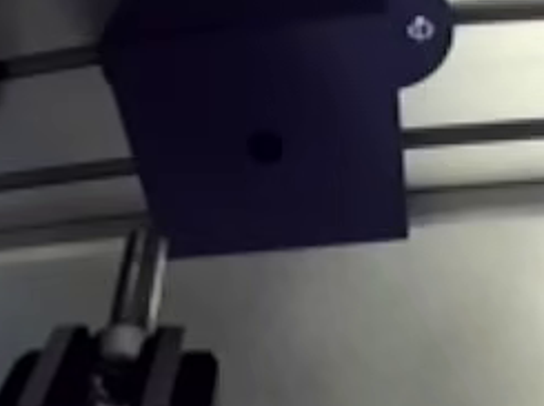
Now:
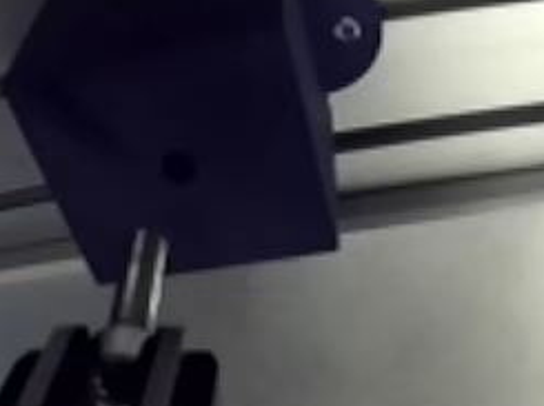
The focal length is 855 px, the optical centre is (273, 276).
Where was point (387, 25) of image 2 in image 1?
[458, 29]
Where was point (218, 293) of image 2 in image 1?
[259, 283]
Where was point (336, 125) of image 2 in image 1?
[403, 121]
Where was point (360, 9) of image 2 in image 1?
[434, 11]
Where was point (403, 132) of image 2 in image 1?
[460, 134]
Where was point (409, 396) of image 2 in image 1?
[431, 396]
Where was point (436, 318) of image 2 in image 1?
[468, 320]
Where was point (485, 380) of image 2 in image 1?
[506, 385]
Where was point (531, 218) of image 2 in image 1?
out of view
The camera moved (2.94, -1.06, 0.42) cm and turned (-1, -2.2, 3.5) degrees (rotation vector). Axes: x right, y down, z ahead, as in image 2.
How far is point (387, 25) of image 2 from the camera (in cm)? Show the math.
Same point in image 1: (458, 29)
Lens distortion: too large to triangulate
Depth ≈ 26.8 cm
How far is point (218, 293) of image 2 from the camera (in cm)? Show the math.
Same point in image 1: (259, 283)
Lens distortion: small
Corrected for the turn = (259, 283) rotated by (1, 2.2, -3.5) degrees = (292, 268)
Shift in x = 292 − 218 = 74 px
Pixels from centre = 292 − 273 = 19 px
Depth = (focal length × move right − pixels from centre × move ahead) ÷ shift = (855 × 2.94 − 19 × 0.42) ÷ 74 = (2513.7 − 7.98) ÷ 74 = 2505.72 ÷ 74 = 33.9 cm
